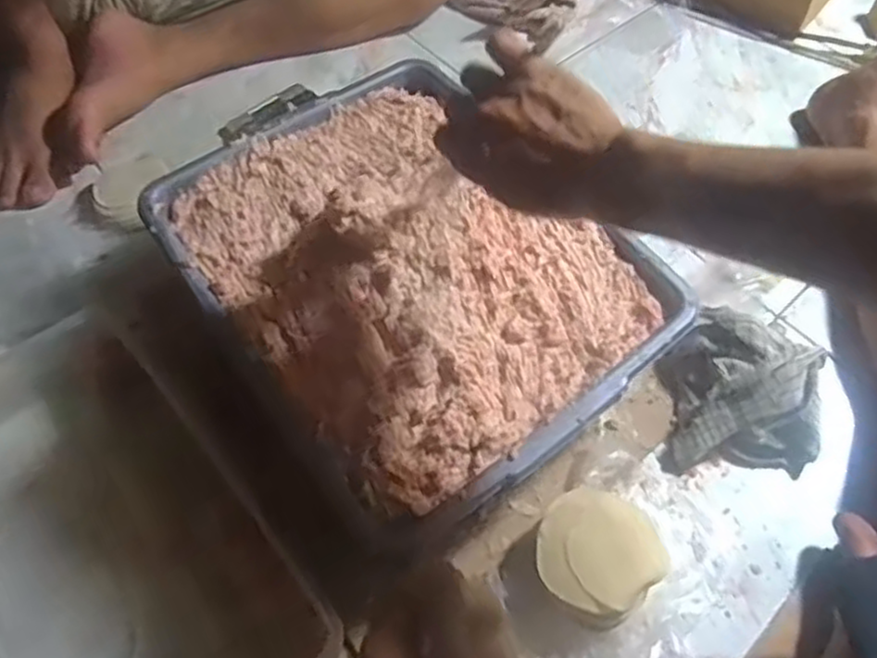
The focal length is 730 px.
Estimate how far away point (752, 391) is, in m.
0.59
